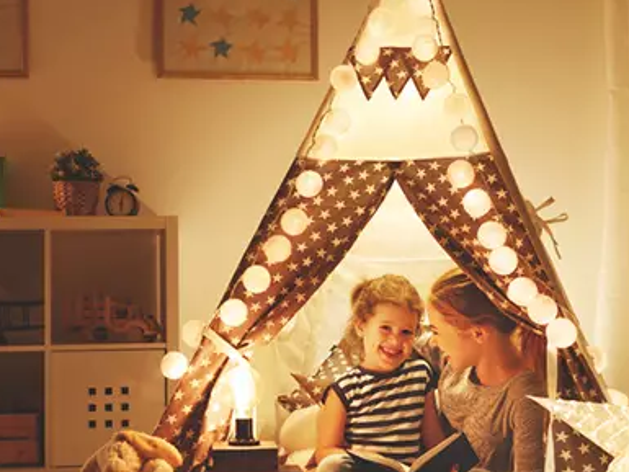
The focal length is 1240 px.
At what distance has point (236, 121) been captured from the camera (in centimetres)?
387

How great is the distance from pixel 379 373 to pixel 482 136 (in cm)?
62

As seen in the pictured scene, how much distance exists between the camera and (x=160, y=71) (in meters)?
3.82

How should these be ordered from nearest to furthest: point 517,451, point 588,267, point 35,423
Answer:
point 517,451, point 35,423, point 588,267

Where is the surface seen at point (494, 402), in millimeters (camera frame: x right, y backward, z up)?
(417, -2912, -387)

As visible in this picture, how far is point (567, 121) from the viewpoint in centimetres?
402

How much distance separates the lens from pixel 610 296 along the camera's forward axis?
150 inches

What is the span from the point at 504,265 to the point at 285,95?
1238mm

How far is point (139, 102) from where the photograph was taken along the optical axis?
12.5ft

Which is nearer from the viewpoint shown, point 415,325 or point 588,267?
point 415,325

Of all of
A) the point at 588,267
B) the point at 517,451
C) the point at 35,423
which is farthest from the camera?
the point at 588,267

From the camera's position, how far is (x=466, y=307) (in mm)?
3000

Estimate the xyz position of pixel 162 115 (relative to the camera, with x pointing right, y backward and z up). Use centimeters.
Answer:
(-47, -383, 37)

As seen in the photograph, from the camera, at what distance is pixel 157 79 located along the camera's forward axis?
12.6 feet

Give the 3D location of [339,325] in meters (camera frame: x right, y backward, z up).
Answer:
(0.06, -3.31, -0.24)

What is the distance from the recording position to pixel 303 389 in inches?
129

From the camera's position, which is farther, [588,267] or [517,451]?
[588,267]

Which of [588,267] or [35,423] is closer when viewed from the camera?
[35,423]

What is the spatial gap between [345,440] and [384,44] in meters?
0.96

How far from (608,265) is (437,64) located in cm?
121

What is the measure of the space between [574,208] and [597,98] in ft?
1.18

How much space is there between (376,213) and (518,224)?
443 millimetres

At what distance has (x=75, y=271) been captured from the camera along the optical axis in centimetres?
378
